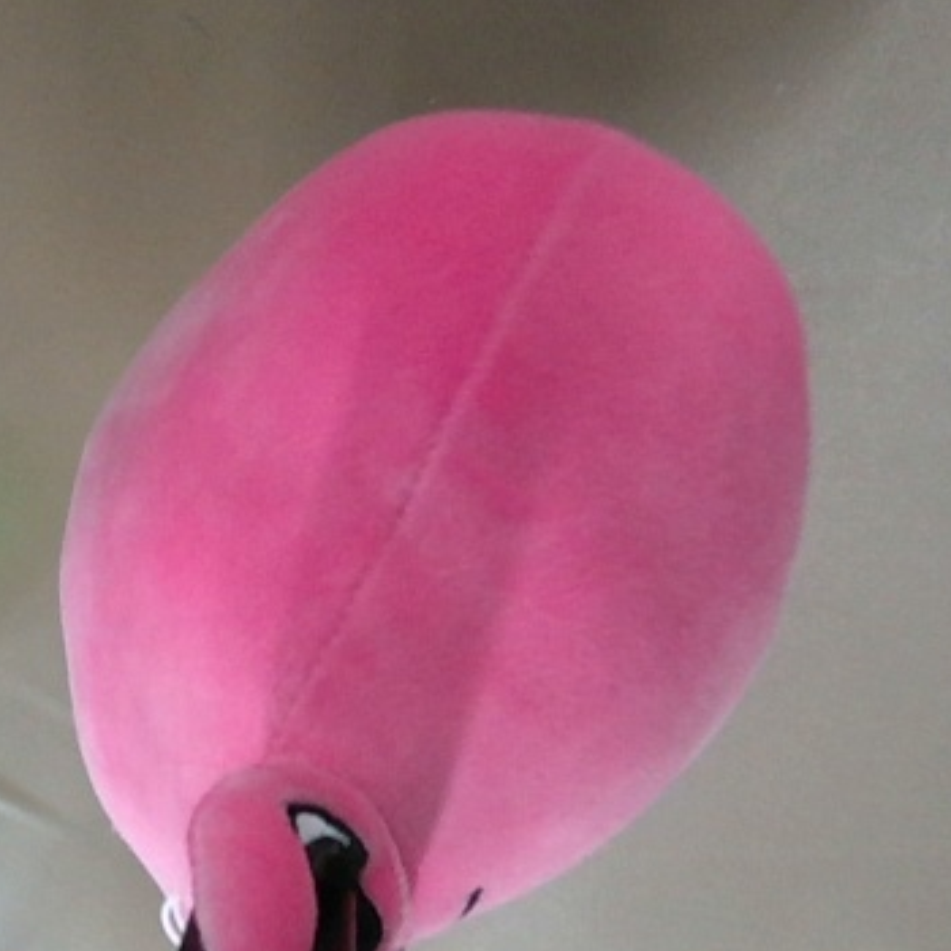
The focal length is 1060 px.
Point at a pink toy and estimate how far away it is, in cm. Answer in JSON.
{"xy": [436, 504], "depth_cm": 18.0}
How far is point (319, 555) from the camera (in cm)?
17.6
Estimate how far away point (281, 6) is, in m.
0.405
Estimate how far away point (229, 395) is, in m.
0.188
